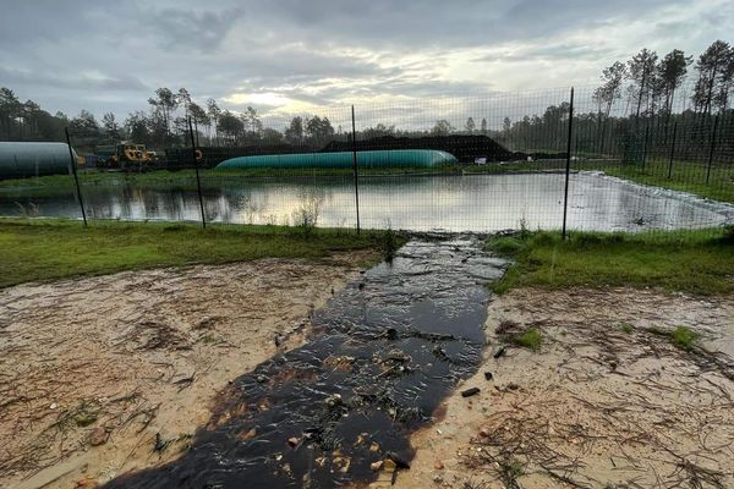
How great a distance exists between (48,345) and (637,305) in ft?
20.7

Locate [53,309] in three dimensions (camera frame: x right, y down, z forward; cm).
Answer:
(-391, 81, 522)

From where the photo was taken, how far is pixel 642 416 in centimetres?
287

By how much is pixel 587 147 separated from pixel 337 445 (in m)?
11.5

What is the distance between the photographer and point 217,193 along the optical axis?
19.0m

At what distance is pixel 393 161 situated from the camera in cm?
2050

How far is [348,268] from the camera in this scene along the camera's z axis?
6543mm

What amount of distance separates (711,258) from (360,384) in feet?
19.0

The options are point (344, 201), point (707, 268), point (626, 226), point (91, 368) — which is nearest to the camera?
point (91, 368)

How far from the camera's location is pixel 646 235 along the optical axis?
23.6ft

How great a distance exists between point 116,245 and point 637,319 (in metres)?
9.05

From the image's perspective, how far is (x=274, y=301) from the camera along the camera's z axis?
17.3ft

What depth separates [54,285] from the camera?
20.3 feet

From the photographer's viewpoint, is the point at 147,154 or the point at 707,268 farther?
the point at 147,154

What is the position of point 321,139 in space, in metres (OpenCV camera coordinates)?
(-1.22, -2.78, 11.13)

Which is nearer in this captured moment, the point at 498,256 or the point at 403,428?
the point at 403,428

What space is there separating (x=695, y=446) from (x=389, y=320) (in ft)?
8.87

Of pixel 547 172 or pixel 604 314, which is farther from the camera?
pixel 547 172

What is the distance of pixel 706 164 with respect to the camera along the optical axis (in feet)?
40.2

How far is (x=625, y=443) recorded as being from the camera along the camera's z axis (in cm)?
262

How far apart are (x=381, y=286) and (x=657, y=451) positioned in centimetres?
356

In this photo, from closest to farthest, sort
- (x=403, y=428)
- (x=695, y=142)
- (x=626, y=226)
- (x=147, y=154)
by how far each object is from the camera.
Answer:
(x=403, y=428), (x=626, y=226), (x=695, y=142), (x=147, y=154)

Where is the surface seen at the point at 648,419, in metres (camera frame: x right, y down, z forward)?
(1.90, 1.18, 2.82)
